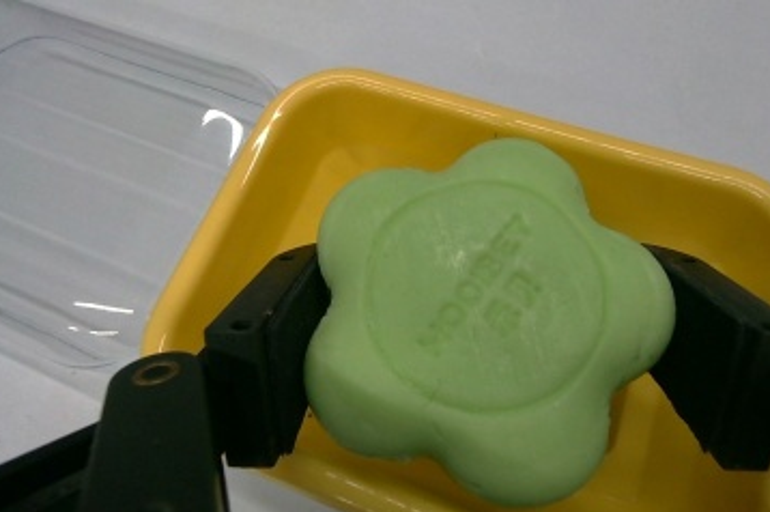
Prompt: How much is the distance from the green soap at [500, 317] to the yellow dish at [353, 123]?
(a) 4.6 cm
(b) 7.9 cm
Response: b

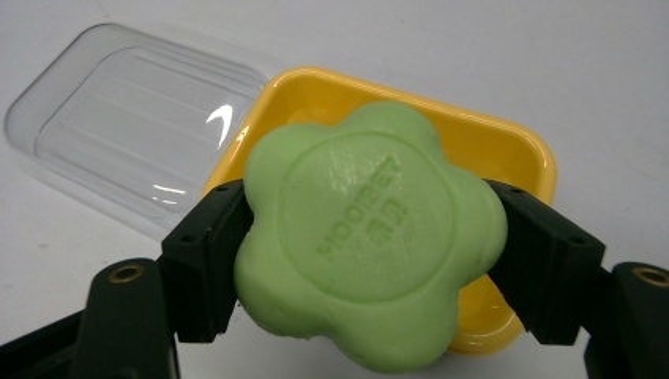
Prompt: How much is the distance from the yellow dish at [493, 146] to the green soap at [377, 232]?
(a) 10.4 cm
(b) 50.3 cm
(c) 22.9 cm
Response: a

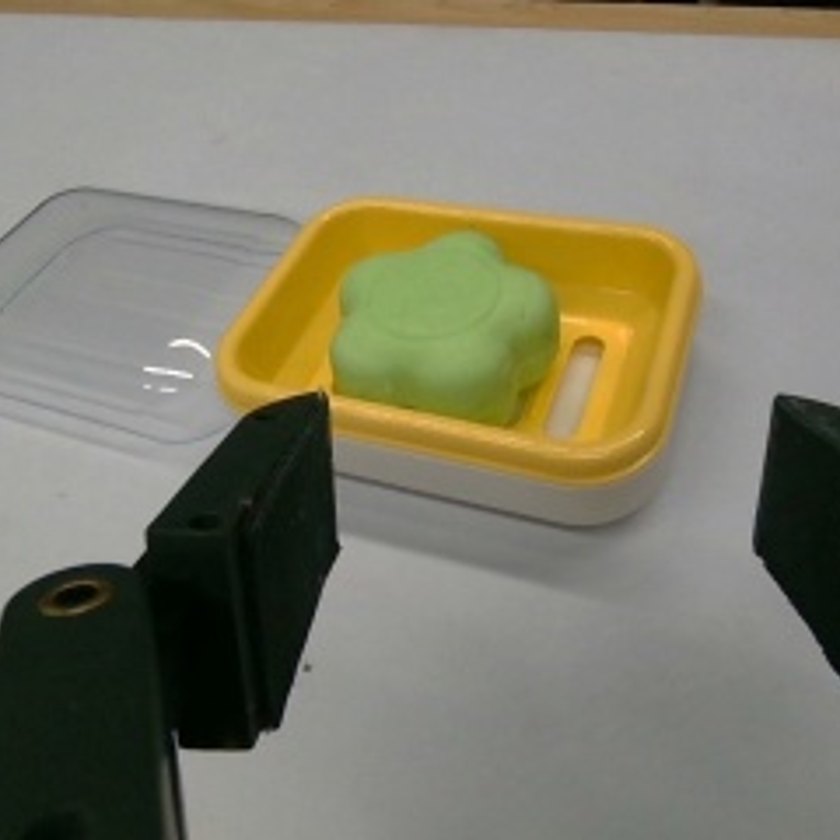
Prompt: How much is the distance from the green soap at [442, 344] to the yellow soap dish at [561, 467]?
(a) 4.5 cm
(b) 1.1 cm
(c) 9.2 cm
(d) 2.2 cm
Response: a

